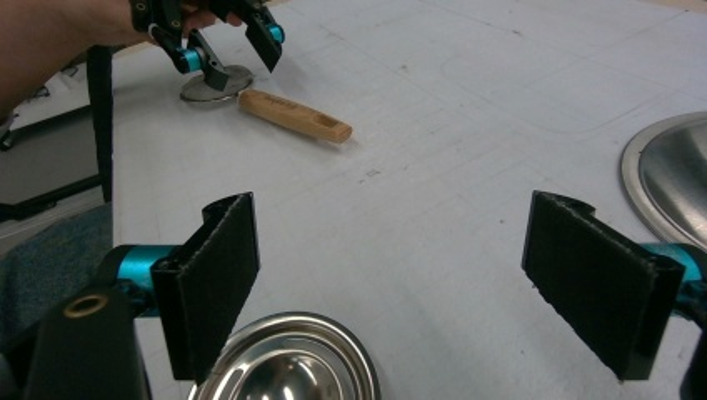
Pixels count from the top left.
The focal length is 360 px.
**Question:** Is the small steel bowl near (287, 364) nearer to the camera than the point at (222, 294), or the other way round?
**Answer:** the point at (222, 294)

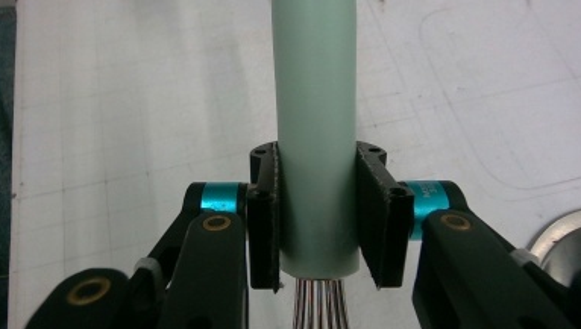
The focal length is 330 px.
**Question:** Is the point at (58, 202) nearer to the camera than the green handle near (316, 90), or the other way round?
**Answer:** the green handle near (316, 90)

